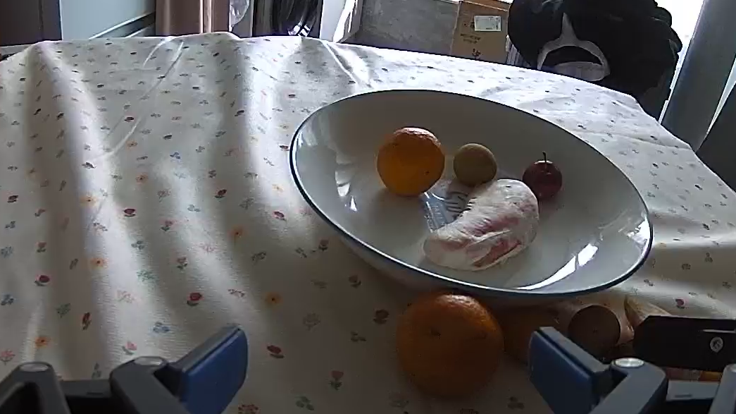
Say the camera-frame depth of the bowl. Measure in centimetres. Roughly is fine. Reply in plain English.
I'd estimate 29 cm.
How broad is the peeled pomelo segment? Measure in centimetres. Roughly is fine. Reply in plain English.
It measures about 4 cm.
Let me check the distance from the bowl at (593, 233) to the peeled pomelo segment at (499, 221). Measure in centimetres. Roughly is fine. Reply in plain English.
Close to 6 cm.
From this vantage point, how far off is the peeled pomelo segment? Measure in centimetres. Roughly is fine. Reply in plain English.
Depth: 27 cm.
